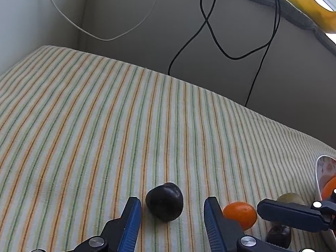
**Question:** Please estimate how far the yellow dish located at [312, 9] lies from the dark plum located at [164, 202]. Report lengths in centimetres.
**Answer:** around 51.8 cm

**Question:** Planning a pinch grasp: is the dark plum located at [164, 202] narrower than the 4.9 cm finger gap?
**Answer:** yes

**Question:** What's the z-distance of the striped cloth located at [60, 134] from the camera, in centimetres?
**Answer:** around 14.5 cm

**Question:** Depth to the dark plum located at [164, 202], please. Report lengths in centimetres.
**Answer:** around 12.6 cm

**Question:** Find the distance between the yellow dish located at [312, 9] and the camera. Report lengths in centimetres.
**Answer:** around 31.1 cm

